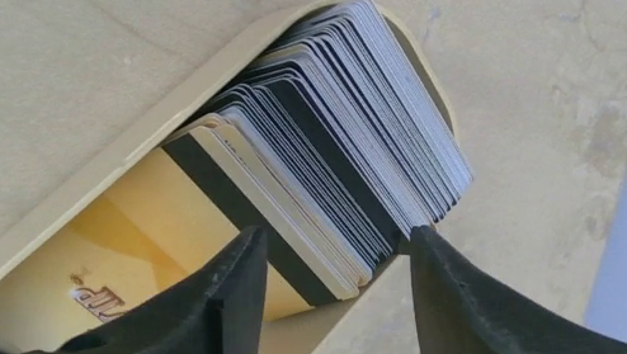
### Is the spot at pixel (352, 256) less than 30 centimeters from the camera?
yes

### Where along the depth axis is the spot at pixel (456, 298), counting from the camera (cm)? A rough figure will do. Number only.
9

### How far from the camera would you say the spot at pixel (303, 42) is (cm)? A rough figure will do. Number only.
17

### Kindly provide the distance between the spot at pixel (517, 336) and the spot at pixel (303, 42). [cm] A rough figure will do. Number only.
12

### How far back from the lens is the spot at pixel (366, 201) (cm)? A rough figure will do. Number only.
18

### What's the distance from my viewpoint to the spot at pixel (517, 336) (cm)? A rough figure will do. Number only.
7

